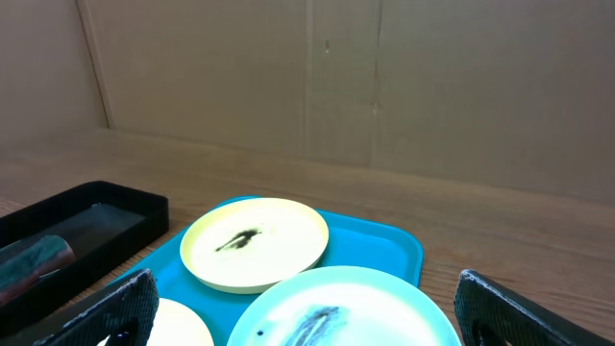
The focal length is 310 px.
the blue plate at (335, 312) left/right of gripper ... Right
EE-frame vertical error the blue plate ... 17.3 centimeters down
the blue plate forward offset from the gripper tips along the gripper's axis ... 14.2 centimeters
